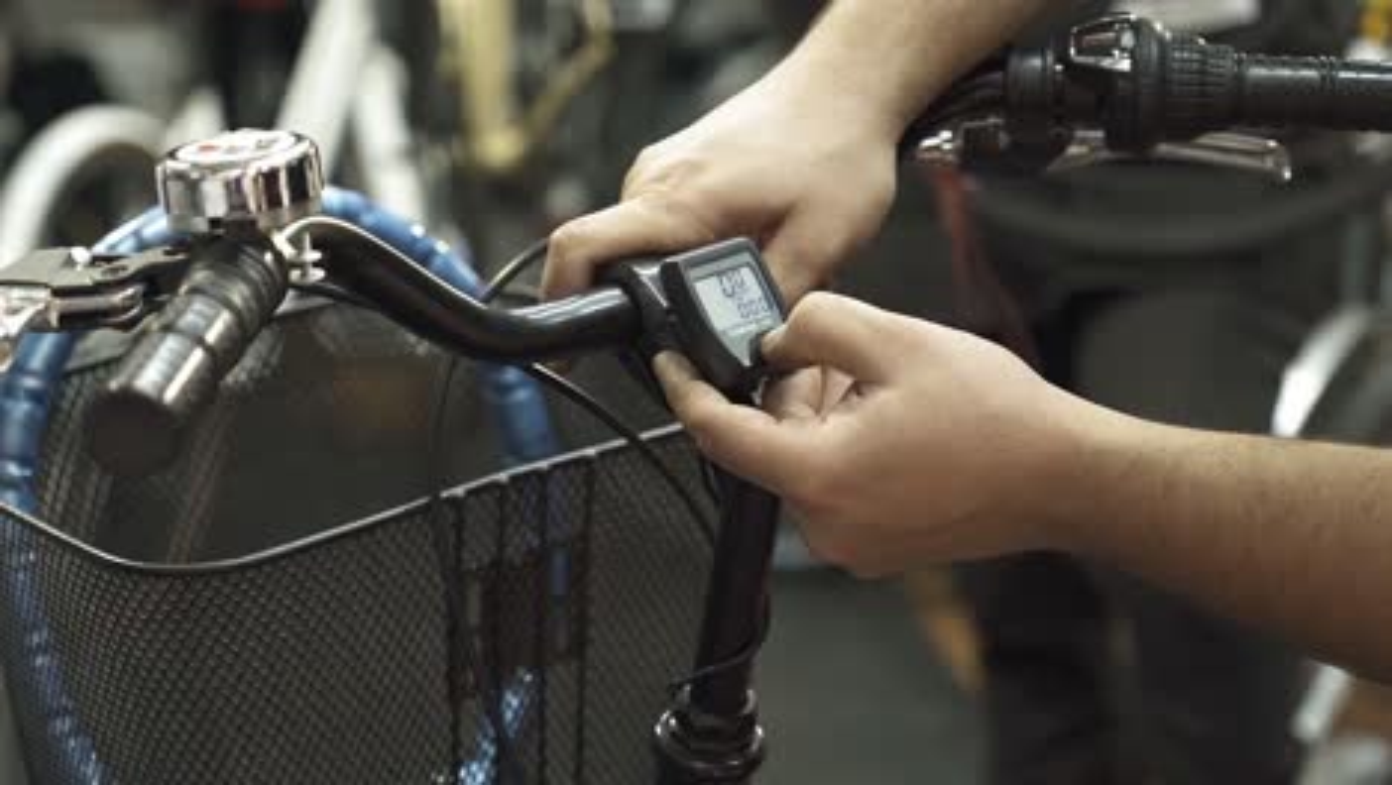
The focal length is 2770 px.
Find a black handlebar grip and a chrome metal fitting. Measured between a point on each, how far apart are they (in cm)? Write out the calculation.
Black handlebar grip: pixel (185, 358), depth ≈ 91.7 cm
Chrome metal fitting: pixel (242, 182), depth ≈ 98.2 cm
Difference across the image ≈ 6.3 cm
Depth difference = 98.2 - 91.7 = 6.5 cm
Total distance = sqrt(difference across the image^2 + depth difference^2) = sqrt(6.3^2 + 6.5^2) = 9.1 cm
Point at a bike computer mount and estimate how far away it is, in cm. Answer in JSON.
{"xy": [709, 310], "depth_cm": 109.3}
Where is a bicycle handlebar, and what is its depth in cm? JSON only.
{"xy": [257, 295], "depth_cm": 96.8}
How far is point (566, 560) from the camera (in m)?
1.20
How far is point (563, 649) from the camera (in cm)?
121.2
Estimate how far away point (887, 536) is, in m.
1.11
